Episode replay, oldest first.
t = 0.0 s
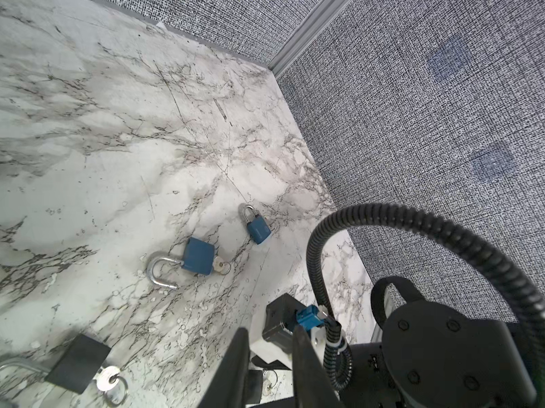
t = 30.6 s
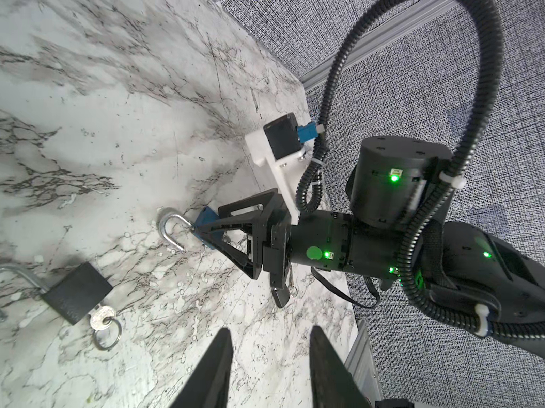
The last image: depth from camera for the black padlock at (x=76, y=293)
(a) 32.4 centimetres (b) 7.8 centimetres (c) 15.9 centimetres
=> (c) 15.9 centimetres
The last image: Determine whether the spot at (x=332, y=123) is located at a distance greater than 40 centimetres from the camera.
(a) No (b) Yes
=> (b) Yes
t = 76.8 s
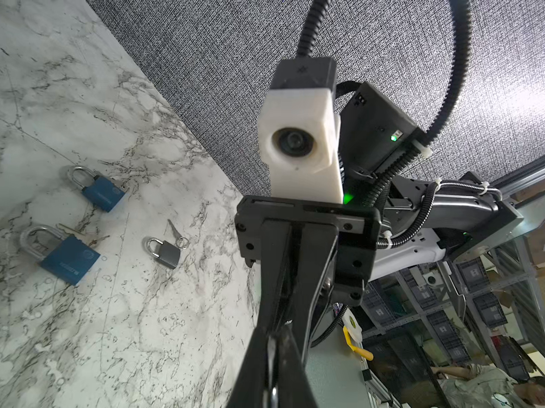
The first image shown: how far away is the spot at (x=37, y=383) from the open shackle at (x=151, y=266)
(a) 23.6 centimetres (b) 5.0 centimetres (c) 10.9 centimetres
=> (c) 10.9 centimetres
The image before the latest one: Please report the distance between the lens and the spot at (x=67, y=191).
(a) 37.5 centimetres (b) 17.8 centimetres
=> (b) 17.8 centimetres
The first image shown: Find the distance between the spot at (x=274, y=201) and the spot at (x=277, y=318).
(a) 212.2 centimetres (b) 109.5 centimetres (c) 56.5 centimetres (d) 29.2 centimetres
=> (d) 29.2 centimetres
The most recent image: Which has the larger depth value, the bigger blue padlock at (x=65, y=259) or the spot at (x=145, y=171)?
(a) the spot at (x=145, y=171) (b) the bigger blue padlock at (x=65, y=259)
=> (a) the spot at (x=145, y=171)
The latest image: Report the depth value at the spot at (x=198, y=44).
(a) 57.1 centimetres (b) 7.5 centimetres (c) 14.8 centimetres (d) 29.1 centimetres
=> (a) 57.1 centimetres
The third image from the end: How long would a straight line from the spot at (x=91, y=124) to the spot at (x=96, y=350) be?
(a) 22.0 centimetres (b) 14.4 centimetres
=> (a) 22.0 centimetres
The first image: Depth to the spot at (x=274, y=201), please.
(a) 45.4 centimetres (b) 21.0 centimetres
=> (a) 45.4 centimetres
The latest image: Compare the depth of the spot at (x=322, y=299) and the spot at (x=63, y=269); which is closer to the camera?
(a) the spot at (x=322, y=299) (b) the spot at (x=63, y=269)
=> (a) the spot at (x=322, y=299)
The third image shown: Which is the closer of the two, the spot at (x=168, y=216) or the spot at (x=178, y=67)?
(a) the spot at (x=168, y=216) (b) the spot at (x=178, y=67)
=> (a) the spot at (x=168, y=216)
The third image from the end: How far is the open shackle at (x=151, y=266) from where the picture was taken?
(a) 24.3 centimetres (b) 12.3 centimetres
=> (a) 24.3 centimetres
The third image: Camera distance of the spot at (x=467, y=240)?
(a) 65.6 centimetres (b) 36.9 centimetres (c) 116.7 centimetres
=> (b) 36.9 centimetres
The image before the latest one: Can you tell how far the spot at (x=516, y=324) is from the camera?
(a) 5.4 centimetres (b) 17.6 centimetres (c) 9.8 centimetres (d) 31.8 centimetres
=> (b) 17.6 centimetres
